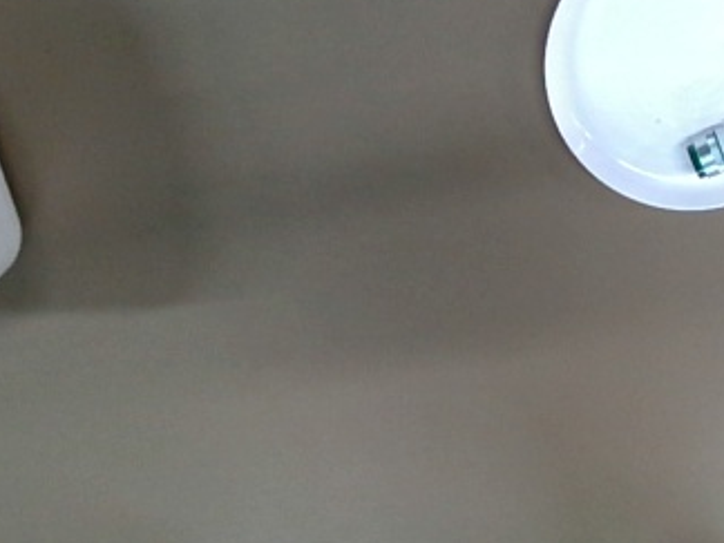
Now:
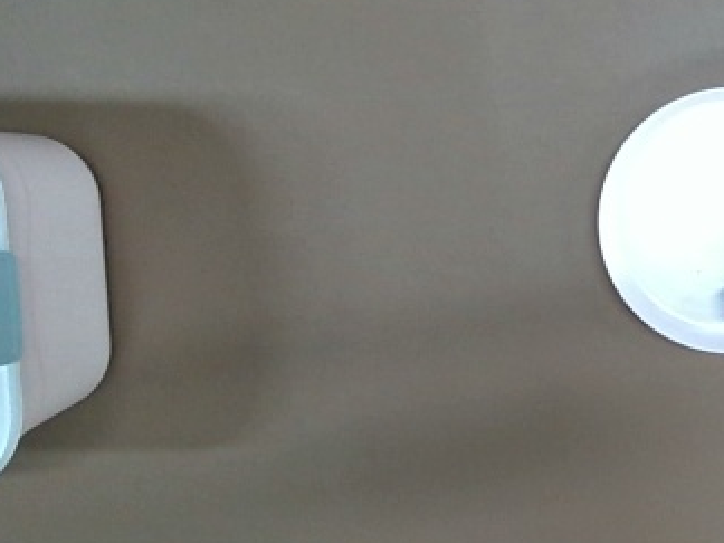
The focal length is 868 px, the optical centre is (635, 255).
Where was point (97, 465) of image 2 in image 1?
[37, 329]
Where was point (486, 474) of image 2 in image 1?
[443, 326]
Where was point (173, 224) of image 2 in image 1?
[57, 80]
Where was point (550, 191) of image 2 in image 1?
[489, 34]
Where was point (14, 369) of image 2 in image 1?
out of view
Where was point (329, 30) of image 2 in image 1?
out of view
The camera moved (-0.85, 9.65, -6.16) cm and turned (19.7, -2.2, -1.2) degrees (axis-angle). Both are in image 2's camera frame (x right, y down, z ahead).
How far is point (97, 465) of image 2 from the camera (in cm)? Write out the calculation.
Same point in image 1: (37, 329)
Lens distortion: too large to triangulate
Estimated depth ≈ 65.0 cm
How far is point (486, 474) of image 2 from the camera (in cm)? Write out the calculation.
Same point in image 1: (443, 326)
Lens distortion: small
Corrected for the turn = (443, 326) rotated by (-19.7, 2.2, 1.2) degrees = (457, 642)
Disparity in y = 642 - 474 = 168 px
Pixels from centre = 642 - 255 = 387 px
Depth = (focal length × move down - pixels from centre × move ahead) / disparity = (868 × 9.65 - 387 × (-6.16)) / 168 = (8376.2 - (-2383.92)) / 168 = 10760.12 / 168 = 64.0 cm
